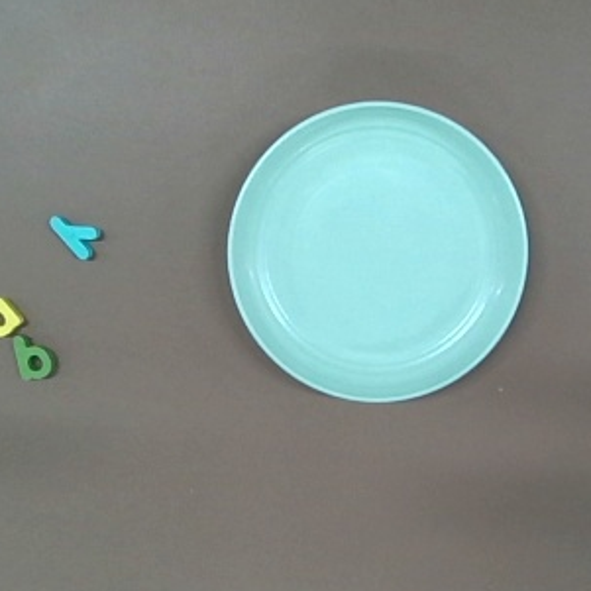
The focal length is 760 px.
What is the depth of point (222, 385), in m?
0.552
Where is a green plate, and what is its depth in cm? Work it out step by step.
Location: (379, 244)
Endpoints: (228, 252), (527, 252)
Size in pixels = 527 - 228 = 299 px
Actual size ≈ 19.9 cm
Distance = focal length × actual size / size in pixels = 760 × 19.9 / 299 = 50.6 cm
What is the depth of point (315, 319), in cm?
53.2
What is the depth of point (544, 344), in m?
0.542
